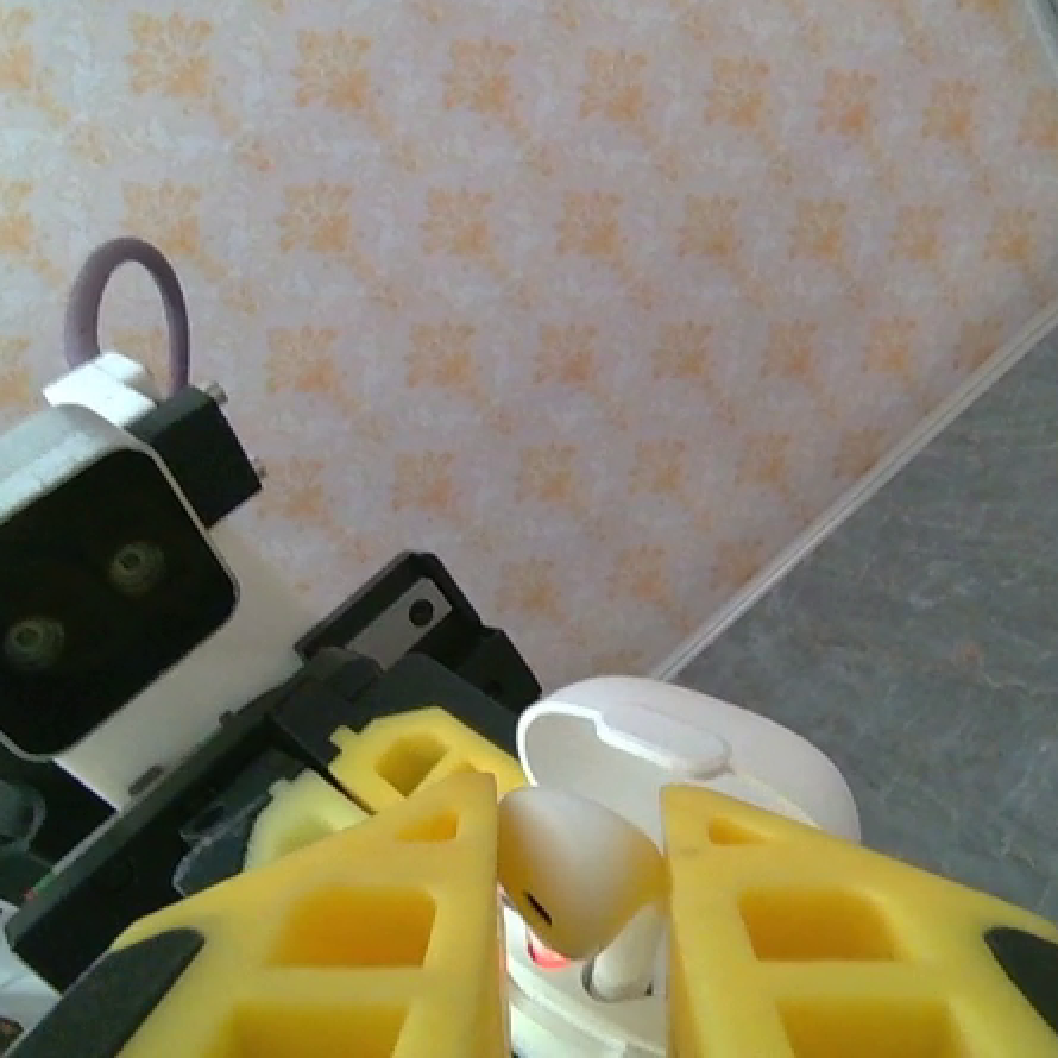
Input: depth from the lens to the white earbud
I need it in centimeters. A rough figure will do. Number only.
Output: 9
